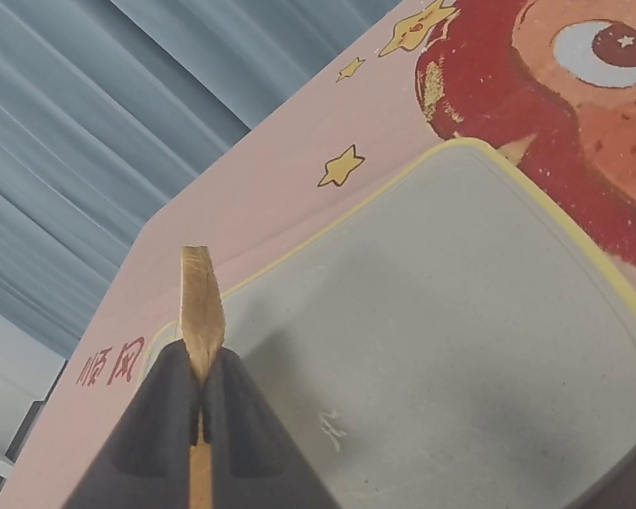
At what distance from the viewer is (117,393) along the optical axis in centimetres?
23.4

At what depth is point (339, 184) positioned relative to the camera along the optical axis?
213 millimetres

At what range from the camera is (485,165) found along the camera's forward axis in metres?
0.141

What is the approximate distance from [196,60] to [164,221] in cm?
53.6

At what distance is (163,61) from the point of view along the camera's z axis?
733 mm

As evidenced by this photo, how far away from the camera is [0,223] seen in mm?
1254

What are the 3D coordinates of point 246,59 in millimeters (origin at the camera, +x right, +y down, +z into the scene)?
(-169, -524, 786)

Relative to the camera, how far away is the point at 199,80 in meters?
0.760

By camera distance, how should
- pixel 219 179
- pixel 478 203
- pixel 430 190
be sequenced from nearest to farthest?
pixel 478 203 < pixel 430 190 < pixel 219 179

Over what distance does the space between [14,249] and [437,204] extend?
2165 millimetres

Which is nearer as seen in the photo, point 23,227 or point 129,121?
point 129,121

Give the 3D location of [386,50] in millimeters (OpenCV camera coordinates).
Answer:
(74, -180, 279)

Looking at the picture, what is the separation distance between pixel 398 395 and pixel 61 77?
1182 mm

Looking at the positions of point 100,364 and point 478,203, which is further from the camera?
point 100,364

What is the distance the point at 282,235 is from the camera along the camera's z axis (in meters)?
0.224

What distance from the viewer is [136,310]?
1.046ft

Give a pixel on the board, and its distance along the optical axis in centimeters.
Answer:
(458, 314), 11.7 centimeters

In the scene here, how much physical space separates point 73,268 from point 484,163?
1.923m

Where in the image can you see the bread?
(201, 306)
